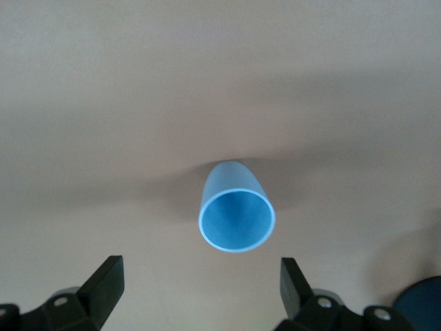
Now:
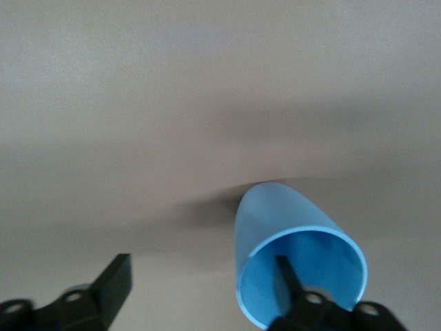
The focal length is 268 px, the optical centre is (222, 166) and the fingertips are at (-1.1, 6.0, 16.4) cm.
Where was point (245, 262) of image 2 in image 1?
[201, 211]
